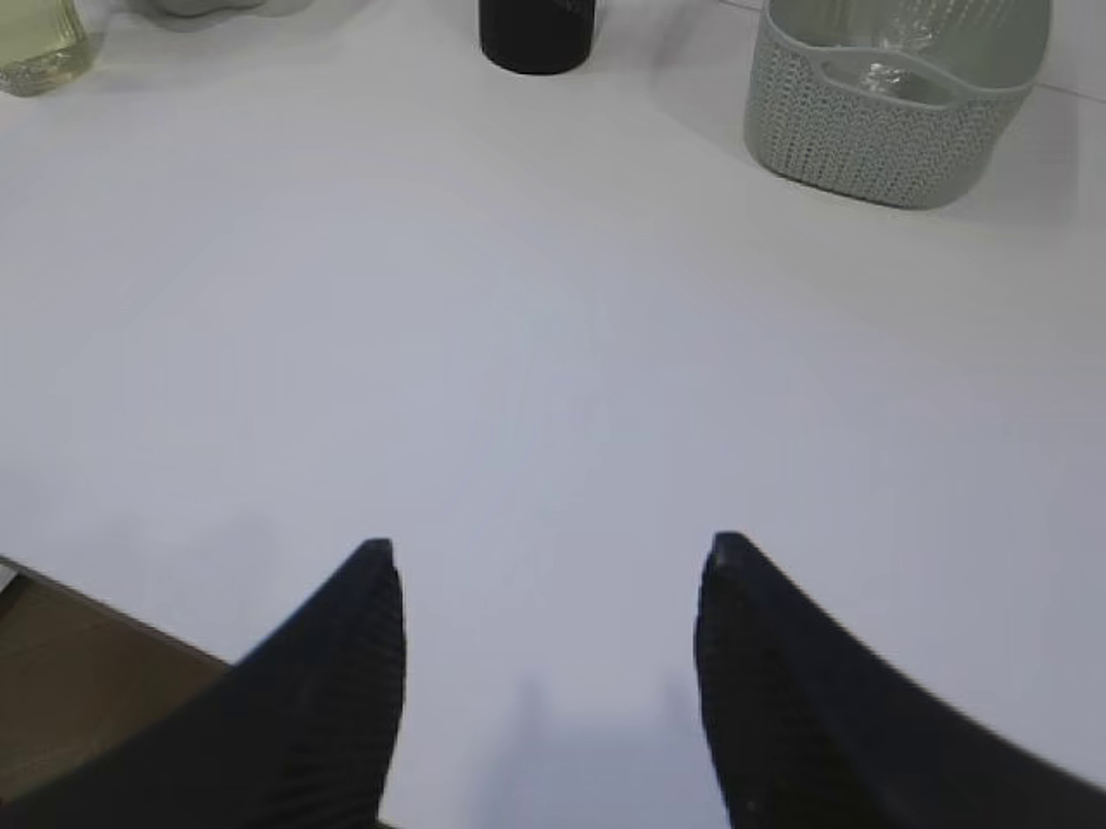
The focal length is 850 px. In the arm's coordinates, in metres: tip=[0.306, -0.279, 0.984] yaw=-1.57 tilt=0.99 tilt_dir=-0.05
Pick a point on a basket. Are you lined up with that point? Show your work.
Basket: at (889, 106)
Spot straight below the gripper: (493, 779)
Gap right in the image ≈ 0.200 m
Gap up in the image ≈ 0.320 m
Image right, in the arm's axes = (cos(yaw), sin(yaw)) = (cos(-1.57), sin(-1.57)) = (0.001, -1.000)
Image up, in the arm's axes = (-sin(yaw), cos(yaw)) = (1.000, 0.001)
Move = gap right × image right + gap up × image up = 0.200 × (0.001, -1.000) + 0.320 × (1.000, 0.001) = (0.320, -0.200) m
Goal = tip + move = (0.306, -0.279) + (0.320, -0.200) = (0.626, -0.479) m
Distance to move = √(0.320² + (-0.200)²) = 0.377 m
Lined up (within 0.02 m)? 0.377 ≥ 0.02, so no
